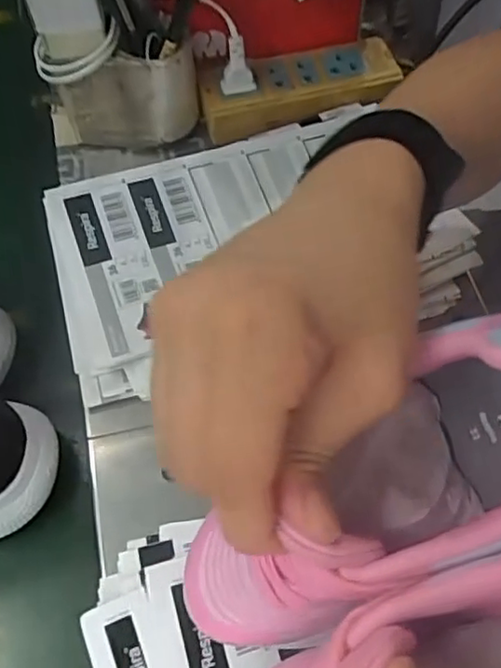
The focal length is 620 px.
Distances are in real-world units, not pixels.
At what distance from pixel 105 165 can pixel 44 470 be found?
249 millimetres

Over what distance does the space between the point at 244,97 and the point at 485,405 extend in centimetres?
32.8

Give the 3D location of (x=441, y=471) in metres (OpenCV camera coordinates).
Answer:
(0.071, 0.051, 0.225)

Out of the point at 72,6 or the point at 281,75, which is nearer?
the point at 72,6

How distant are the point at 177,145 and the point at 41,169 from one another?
1.265 ft

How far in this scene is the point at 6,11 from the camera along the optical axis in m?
0.624

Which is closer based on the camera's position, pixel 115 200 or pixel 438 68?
pixel 438 68

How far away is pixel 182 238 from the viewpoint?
0.427m

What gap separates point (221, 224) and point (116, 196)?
73 millimetres

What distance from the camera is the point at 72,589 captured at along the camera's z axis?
1.153ft

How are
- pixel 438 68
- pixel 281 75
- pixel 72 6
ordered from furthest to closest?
pixel 281 75 → pixel 72 6 → pixel 438 68

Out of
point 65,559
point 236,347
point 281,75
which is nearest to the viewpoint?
point 236,347

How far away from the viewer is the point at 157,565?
1.052ft

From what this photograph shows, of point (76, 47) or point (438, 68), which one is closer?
point (438, 68)

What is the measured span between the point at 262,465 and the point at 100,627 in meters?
0.197

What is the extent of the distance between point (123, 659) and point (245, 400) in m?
0.209

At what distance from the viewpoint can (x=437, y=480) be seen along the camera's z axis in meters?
0.222

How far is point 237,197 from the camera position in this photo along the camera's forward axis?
0.439 meters

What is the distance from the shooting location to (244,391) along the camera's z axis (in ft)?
0.526

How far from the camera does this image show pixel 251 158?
18.00 inches

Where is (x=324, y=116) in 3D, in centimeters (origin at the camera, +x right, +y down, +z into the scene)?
(5.7, -16.3, 47.9)

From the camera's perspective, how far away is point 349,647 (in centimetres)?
17.7

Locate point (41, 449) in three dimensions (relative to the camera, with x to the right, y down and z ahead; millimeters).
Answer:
(-121, 68, 371)
